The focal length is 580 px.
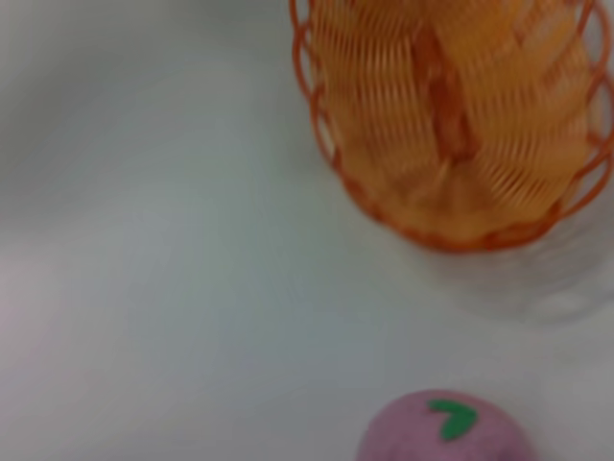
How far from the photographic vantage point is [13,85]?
0.327 metres

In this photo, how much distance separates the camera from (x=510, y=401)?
0.747ft

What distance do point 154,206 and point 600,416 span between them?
0.213 meters

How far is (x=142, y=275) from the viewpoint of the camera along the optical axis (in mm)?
275

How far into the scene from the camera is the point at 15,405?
265 mm

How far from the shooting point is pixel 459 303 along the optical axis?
0.797 feet

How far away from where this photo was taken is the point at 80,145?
12.03 inches

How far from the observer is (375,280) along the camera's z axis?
0.829 feet

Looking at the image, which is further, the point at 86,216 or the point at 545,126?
the point at 86,216

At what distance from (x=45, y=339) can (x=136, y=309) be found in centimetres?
4.6

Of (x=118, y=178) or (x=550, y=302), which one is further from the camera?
(x=118, y=178)

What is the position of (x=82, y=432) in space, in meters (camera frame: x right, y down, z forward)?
(-0.101, 0.087, 0.256)

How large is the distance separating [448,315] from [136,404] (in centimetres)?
14.0

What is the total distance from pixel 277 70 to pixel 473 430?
19.2 cm

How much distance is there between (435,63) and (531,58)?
0.043 metres

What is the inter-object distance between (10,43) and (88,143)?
9.2 cm

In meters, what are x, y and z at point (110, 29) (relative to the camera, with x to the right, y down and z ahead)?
(-0.113, -0.113, 0.328)

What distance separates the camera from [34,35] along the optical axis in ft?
1.106

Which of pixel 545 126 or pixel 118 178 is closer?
pixel 545 126

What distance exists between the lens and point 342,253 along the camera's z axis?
0.259 meters

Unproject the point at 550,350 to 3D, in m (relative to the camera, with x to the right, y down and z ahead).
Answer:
(0.093, 0.047, 0.231)
